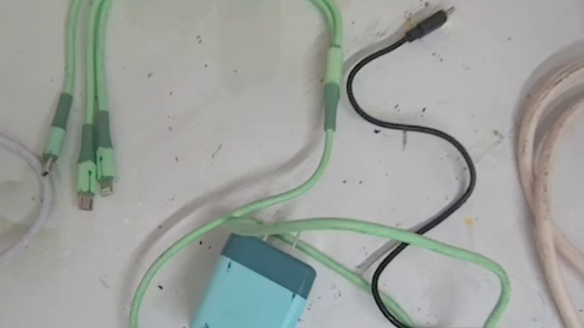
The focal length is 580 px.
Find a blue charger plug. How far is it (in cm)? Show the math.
Pixel: (252, 301)
Endpoints: (210, 280), (297, 324)
Span in pixels = √((297 - 210)² + (324 - 280)²) = 97 px
Actual span ≈ 4.0 cm
Depth = focal length × actual span / span in pixels = 580 × 4.0 / 97 = 23.9 cm
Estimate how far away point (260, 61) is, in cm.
29.7
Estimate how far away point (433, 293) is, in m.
0.275
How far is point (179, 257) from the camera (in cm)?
26.8
